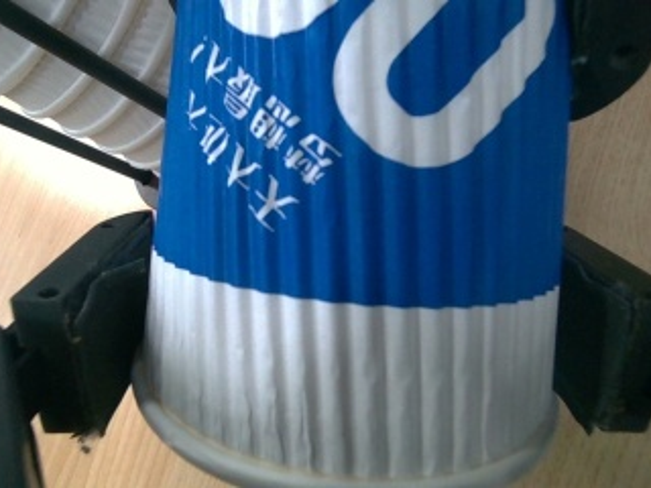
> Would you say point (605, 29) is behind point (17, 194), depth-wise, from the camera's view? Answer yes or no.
no
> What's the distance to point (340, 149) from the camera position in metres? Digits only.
0.049
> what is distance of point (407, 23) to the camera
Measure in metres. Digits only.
0.047
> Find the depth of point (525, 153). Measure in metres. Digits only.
0.055
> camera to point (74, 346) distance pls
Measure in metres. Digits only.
0.063
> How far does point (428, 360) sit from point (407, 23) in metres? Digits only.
0.038
